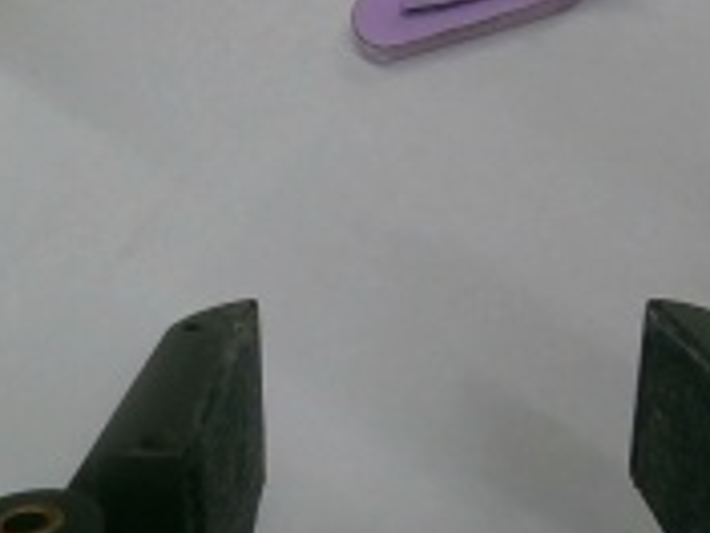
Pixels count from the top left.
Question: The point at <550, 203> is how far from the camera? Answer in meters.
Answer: 0.153m or so.

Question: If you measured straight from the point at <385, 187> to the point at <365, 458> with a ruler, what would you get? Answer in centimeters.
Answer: Just about 4.9cm.

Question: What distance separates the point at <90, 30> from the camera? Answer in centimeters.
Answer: Depth: 18.6cm.

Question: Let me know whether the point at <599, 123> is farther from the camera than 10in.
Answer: no

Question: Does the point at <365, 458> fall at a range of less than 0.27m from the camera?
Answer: yes

